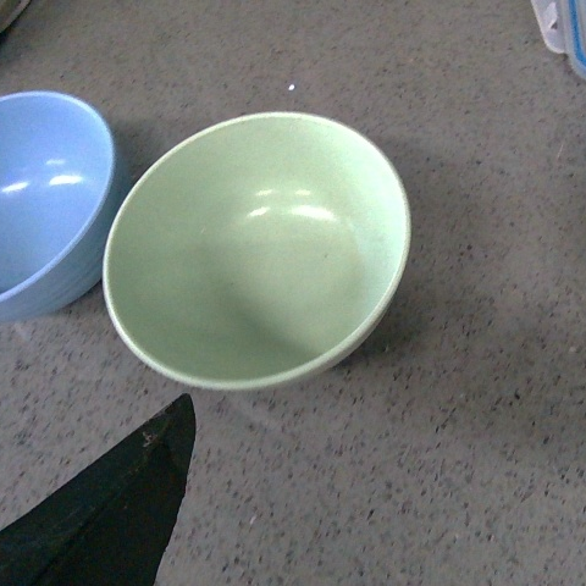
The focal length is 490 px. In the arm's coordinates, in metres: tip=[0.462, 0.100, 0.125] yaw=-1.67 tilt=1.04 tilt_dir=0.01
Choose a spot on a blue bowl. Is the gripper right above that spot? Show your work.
Blue bowl: at (40, 176)
Going straight down, the gripper lands at: (412, 490)
Error right in the image ≈ -0.215 m
Error up in the image ≈ 0.178 m
Image right, in the arm's axes = (cos(yaw), sin(yaw)) = (cos(-1.67), sin(-1.67)) = (-0.099, -0.995)
Image up, in the arm's axes = (-sin(yaw), cos(yaw)) = (0.995, -0.099)
Move = error right × image right + error up × image up = -0.215 × (-0.099, -0.995) + 0.178 × (0.995, -0.099) = (0.198, 0.196) m
New position = tip + move = (0.462, 0.100) + (0.198, 0.196) = (0.660, 0.296) m
Length of the move = √(0.198² + 0.196²) = 0.279 m
Lined up (within 0.02 m)? 0.279 ≥ 0.02, so no
